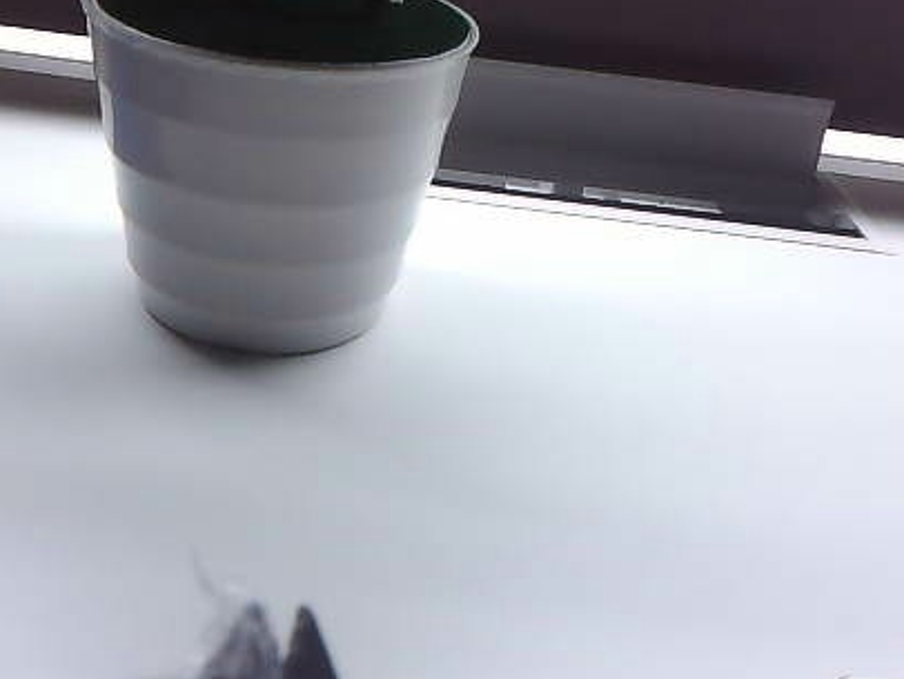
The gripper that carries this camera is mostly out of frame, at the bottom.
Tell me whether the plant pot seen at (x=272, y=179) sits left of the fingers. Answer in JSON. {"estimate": true}
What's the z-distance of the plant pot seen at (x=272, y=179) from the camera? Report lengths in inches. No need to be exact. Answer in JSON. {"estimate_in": 14}
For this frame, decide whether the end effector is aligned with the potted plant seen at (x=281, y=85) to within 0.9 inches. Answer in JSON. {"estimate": false}
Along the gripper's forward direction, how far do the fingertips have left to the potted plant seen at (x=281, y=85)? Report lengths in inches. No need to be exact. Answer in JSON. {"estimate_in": 10}
